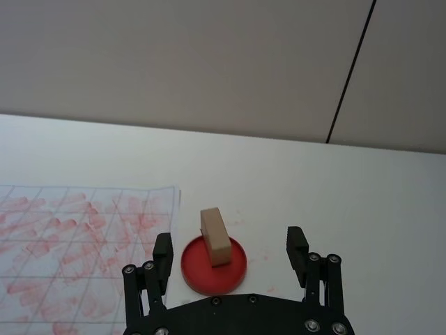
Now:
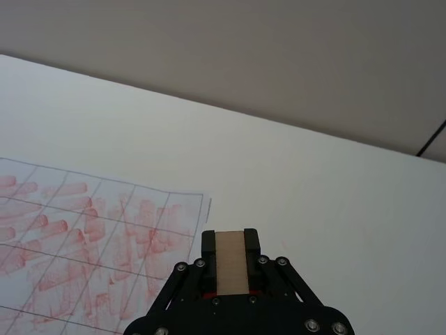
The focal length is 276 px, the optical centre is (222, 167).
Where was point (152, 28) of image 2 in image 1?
[119, 78]
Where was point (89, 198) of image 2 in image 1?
[88, 202]
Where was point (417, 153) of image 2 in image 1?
[325, 141]
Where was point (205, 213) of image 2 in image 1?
[177, 199]
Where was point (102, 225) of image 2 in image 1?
[102, 218]
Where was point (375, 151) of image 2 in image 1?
[295, 142]
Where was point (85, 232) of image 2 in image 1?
[90, 223]
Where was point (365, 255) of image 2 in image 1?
[293, 207]
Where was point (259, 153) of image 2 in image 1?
[211, 155]
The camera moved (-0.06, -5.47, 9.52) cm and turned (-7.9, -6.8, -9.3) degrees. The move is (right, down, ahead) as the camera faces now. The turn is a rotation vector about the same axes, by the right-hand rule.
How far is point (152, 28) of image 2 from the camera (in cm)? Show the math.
Match in image 1: (119, 78)
Lens distortion: small
With the camera's turn undone = (119, 78) rotated by (7.9, 6.8, 9.3) degrees = (169, 24)
Disparity in x = 169 − 152 = 17 px
Pixels from centre = 169 − 222 = -53 px
Depth = (focal length × move right − pixels from centre × move ahead) / disparity = (276 × (-0.06) − (-53) × 9.52) / 17 = (-16.56 − (-504.56)) / 17 = 488 / 17 = 28.7 cm
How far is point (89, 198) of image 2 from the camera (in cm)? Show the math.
Match in image 1: (88, 202)
Lens distortion: small
With the camera's turn undone = (88, 202) rotated by (7.9, 6.8, 9.3) degrees = (126, 145)
Disparity in y = 145 − 198 = -53 px
Pixels from centre = 145 − 167 = -22 px
Depth = (focal length × move down − pixels from centre × move ahead) / disparity = (276 × (-5.47) − (-22) × 9.52) / (-53) = (-1509.72 − (-209.44)) / (-53) = -1300.28 / (-53) = 24.5 cm
